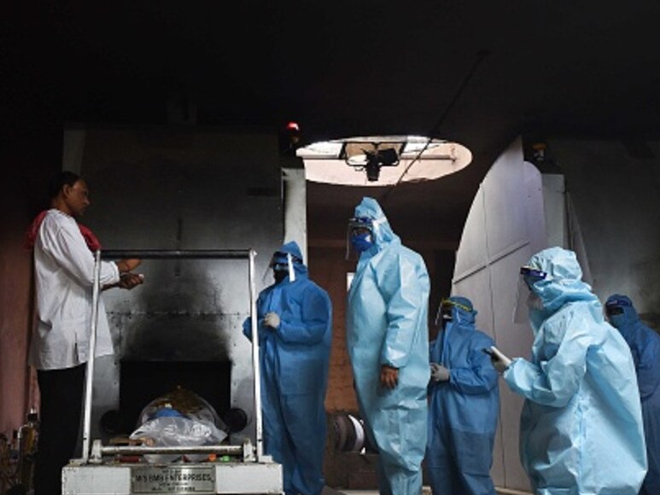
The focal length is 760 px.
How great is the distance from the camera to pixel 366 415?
3484mm

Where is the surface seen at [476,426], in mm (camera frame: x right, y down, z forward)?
(759, 925, 3910)

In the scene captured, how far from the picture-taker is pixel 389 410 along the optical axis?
3.41m

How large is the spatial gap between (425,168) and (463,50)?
3.13m

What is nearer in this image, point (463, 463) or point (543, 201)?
point (463, 463)

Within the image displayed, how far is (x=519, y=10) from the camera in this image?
5.24 meters

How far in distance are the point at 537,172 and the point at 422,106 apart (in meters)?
1.15

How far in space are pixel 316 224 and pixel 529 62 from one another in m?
5.16

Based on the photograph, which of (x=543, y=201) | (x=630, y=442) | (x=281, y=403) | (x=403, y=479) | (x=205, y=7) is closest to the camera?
(x=630, y=442)

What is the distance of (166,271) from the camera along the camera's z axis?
17.5 ft

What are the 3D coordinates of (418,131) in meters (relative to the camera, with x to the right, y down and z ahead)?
(0.84, -1.11, 7.28)

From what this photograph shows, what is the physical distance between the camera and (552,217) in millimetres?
6250

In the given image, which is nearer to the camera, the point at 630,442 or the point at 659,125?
the point at 630,442

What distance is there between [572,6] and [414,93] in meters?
1.63

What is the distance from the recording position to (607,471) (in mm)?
2660

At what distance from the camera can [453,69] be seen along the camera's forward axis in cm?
607

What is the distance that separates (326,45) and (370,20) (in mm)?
478

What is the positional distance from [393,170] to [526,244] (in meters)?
2.78

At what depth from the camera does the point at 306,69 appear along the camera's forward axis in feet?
19.8

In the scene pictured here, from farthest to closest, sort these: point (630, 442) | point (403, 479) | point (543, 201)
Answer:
point (543, 201), point (403, 479), point (630, 442)

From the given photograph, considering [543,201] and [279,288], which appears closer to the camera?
[279,288]

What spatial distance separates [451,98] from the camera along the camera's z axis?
6.59 m

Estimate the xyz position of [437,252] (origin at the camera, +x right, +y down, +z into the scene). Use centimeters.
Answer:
(175, 8, 1240)
